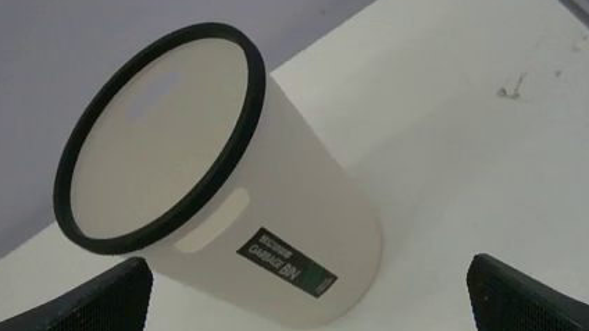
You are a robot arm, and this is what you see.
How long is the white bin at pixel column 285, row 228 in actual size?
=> I make the white bin at pixel column 285, row 228 about 0.287 m.
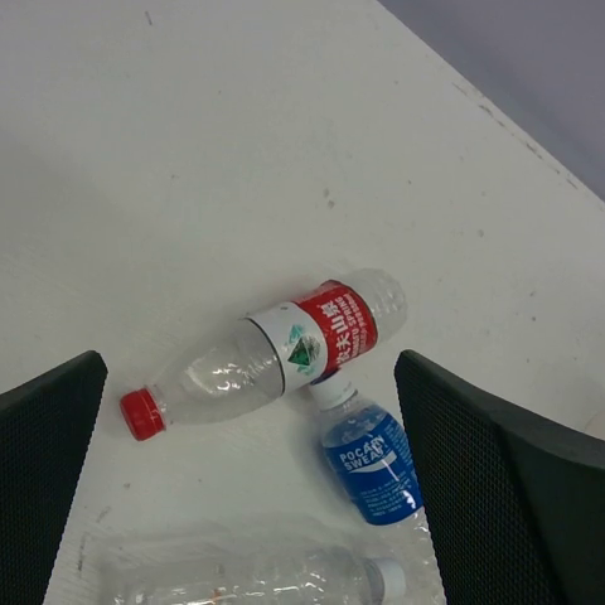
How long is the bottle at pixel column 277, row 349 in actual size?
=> I make the bottle at pixel column 277, row 349 about 0.224 m.
